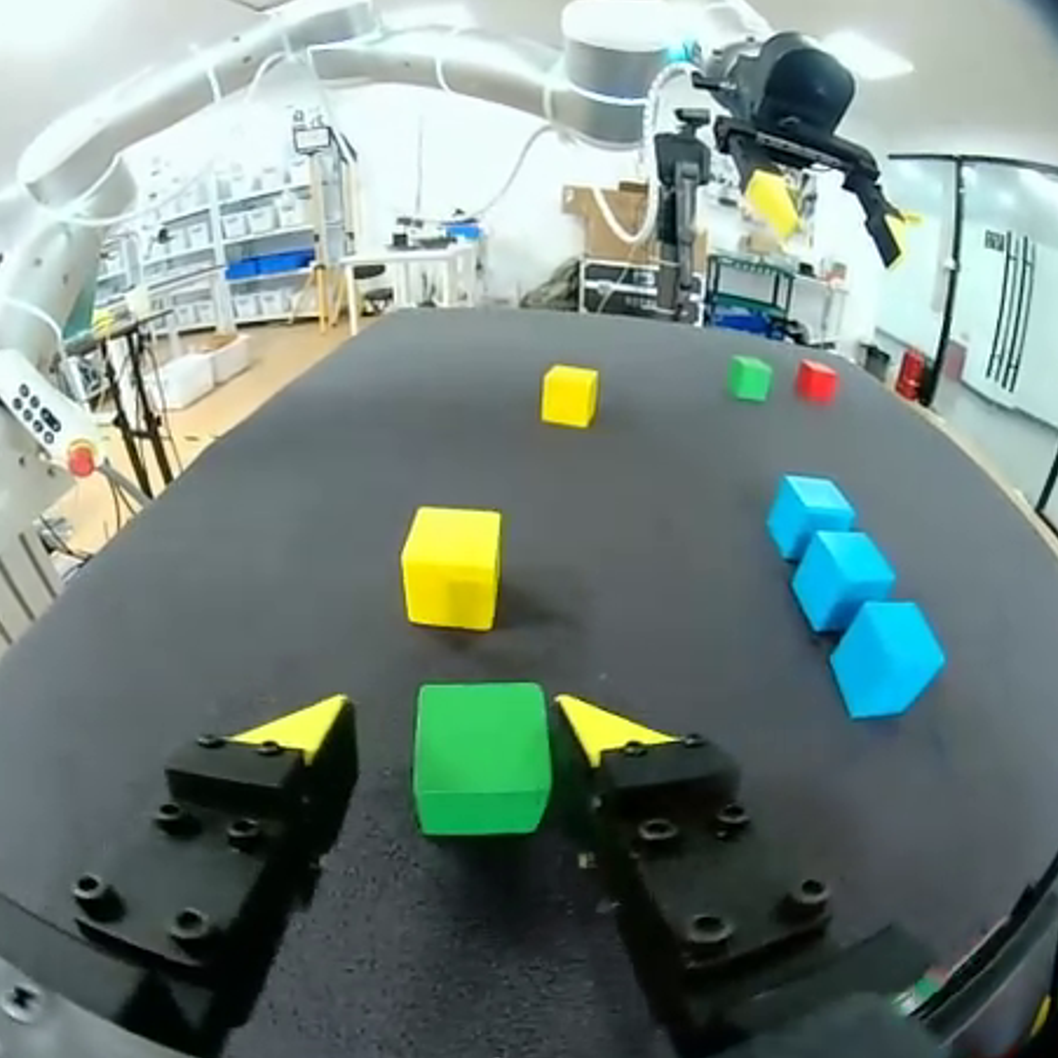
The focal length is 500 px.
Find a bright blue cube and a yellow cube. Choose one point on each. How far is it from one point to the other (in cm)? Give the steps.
Bright blue cube: pixel (843, 571), depth ~ 14.5 cm
Yellow cube: pixel (451, 552), depth ~ 15.7 cm
Gap across the image ~ 14.5 cm
Depth gap = 15.7 - 14.5 = 1.2 cm
Total distance = sqrt(gap across the image**2 + depth gap**2) = sqrt(14.5**2 + 1.2**2) = 14.5 cm
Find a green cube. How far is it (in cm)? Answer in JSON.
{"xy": [484, 775], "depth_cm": 9.6}
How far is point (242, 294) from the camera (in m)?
3.973
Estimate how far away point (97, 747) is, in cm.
11.9
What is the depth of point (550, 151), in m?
3.177
